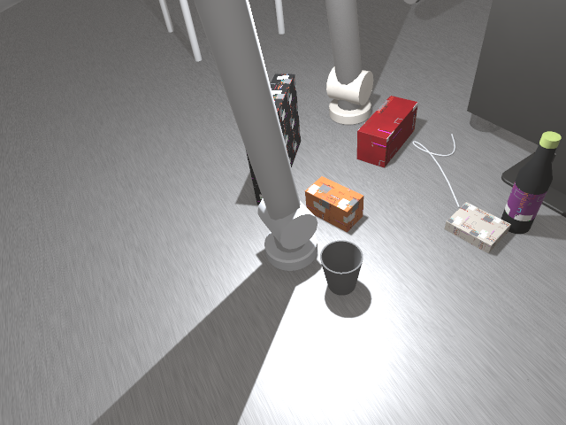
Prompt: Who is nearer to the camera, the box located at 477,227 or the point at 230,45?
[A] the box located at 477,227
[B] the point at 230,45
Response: B

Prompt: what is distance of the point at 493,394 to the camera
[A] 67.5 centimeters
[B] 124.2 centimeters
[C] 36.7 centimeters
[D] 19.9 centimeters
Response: A

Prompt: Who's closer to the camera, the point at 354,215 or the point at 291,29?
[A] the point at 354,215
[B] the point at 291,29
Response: A

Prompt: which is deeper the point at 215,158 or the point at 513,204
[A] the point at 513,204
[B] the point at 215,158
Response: B

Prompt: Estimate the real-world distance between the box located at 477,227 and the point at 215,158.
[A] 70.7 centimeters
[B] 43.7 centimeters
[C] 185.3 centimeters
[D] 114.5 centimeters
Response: A

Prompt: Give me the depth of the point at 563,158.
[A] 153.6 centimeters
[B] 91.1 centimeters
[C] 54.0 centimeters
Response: B

